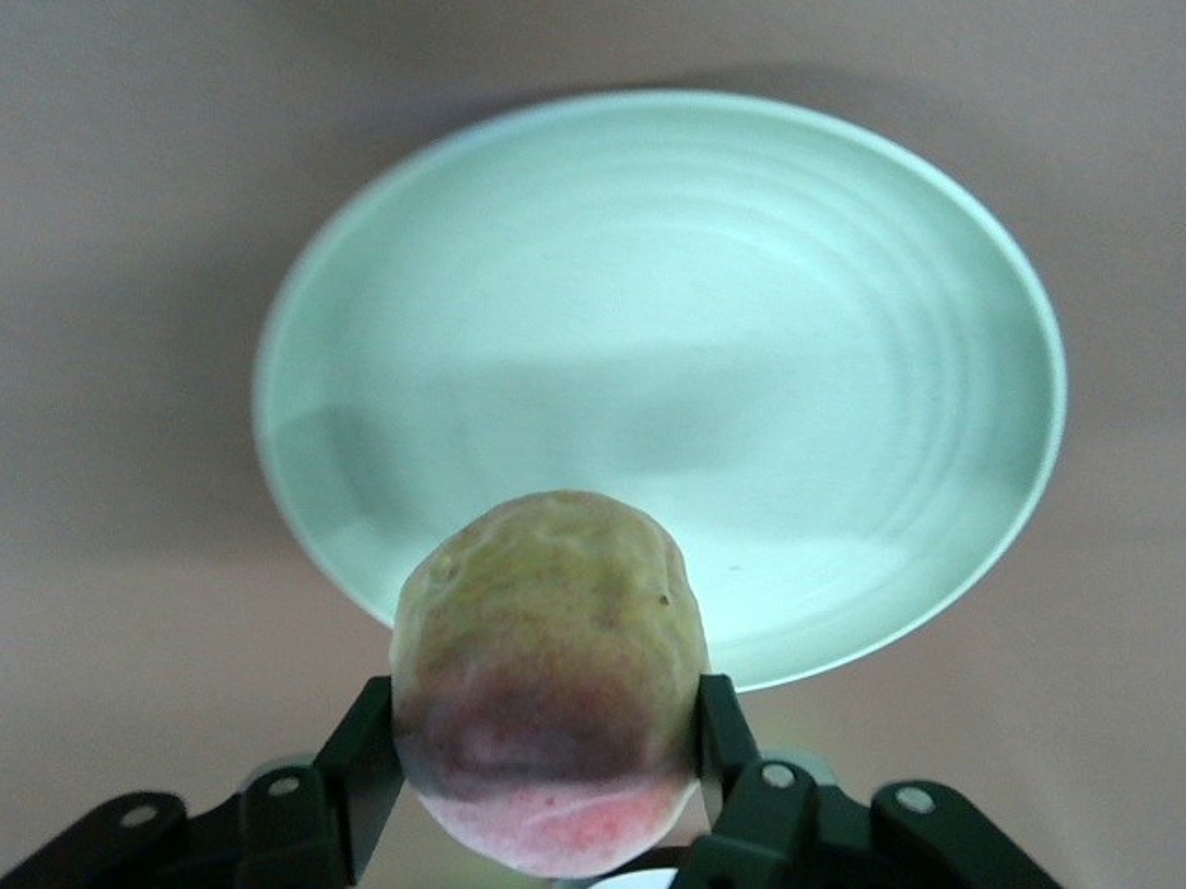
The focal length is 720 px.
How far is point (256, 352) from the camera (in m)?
0.21
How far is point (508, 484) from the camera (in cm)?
23.3
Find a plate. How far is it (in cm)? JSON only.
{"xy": [742, 371], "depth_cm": 20.3}
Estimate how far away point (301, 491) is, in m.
0.22
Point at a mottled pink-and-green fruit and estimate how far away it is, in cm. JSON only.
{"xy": [551, 732], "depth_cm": 12.6}
